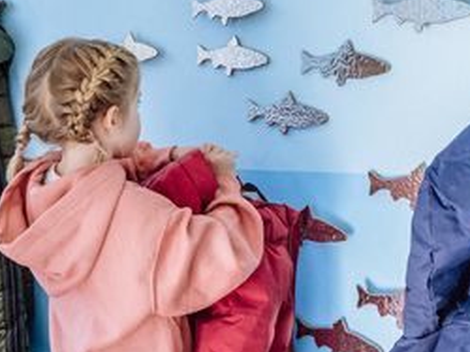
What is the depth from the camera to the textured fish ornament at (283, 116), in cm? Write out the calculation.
Opposite edges: (251, 122), (317, 108)
Physical span across the line of sight ~ 12.6 cm
Apparent span = sqrt((317 - 251)**2 + (122 - 108)**2) = 67 px
Focal length ~ 820 px
Depth = focal length * physical span / apparent span = 820 * 12.6 / 67 = 154.2 cm
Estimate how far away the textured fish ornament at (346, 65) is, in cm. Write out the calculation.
Opposite edges: (301, 54), (390, 69)
Physical span across the line of sight ~ 15.7 cm
Apparent span = sqrt((390 - 301)**2 + (69 - 54)**2) = 90 px
Depth = focal length * physical span / apparent span = 820 * 15.7 / 90 = 143.0 cm
